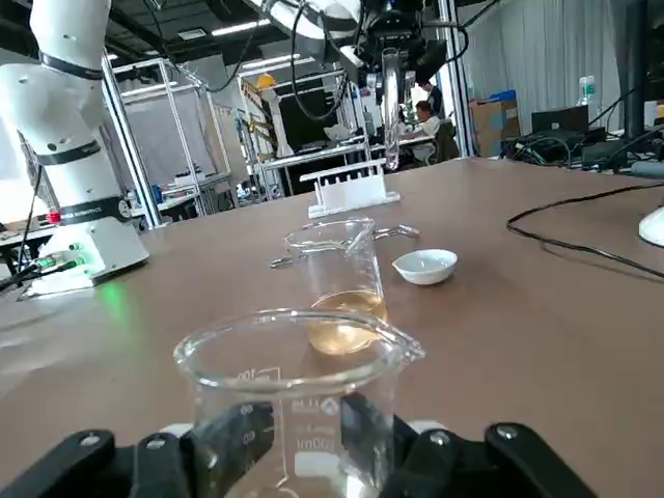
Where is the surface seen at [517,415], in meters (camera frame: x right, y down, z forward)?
(0.106, 0.095, 0.230)

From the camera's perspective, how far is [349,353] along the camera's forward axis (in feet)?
0.58

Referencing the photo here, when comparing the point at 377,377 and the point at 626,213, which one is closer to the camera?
the point at 377,377

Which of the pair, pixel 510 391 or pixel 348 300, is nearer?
pixel 510 391

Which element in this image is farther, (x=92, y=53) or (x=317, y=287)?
(x=92, y=53)

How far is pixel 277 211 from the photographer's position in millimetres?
1194

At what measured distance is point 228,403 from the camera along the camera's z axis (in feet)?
0.38

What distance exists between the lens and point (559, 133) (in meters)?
1.07

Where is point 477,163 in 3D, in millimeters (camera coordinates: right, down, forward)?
(447, -271, 1242)

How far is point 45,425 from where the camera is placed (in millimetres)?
322

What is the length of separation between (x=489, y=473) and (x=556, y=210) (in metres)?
0.59

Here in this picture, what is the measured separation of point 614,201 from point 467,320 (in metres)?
0.40

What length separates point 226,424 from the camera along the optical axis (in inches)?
4.51

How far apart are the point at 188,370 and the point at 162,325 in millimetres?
398

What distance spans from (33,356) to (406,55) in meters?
0.58

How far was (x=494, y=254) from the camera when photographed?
0.48m

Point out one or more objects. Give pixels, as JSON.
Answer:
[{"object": "empty beaker", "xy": [296, 394]}]

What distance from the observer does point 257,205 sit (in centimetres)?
140.0
